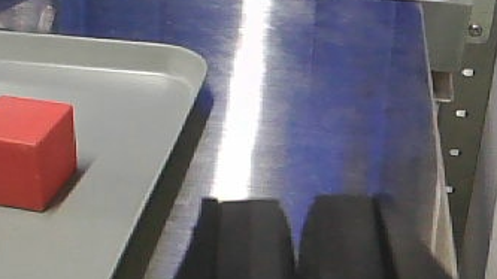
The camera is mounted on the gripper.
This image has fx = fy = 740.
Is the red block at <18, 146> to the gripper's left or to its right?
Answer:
left
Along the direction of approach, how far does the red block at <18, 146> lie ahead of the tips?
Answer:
17.8 centimeters
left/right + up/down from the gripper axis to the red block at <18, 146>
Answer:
11.5 centimeters to the left, 8.1 centimeters down
